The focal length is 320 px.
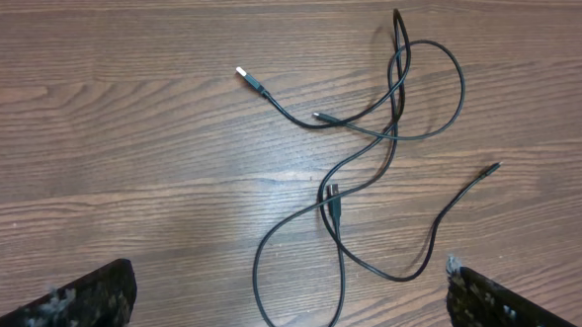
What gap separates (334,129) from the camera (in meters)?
0.397

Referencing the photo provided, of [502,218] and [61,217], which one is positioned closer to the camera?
[61,217]

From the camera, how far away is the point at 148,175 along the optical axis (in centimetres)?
35.7

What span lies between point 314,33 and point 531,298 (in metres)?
0.442

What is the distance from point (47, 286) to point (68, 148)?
5.61 inches

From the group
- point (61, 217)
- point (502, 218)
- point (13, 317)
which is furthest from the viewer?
point (502, 218)

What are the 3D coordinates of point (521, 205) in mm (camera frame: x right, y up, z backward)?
(309, -57, -421)

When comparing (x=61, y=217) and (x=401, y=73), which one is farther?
(x=401, y=73)

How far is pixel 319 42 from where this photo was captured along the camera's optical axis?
0.413 meters

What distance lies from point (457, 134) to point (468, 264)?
167 millimetres

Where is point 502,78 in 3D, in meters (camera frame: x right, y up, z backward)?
(0.300, 0.120, -0.447)

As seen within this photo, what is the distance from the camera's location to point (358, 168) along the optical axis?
39.5 cm

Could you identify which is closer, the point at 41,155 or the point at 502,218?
the point at 41,155

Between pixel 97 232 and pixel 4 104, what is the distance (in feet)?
0.558

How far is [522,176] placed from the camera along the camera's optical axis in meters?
0.428

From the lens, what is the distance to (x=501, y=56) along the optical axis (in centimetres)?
45.2

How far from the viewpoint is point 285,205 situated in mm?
374

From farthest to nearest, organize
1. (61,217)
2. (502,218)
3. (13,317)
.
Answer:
(502,218)
(61,217)
(13,317)

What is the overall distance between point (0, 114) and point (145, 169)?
0.525 feet

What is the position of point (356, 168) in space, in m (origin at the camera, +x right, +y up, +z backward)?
(0.080, -0.006, -0.394)

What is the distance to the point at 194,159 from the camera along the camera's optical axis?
36.7 centimetres

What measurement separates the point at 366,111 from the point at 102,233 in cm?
33.2

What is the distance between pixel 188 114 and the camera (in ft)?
1.226
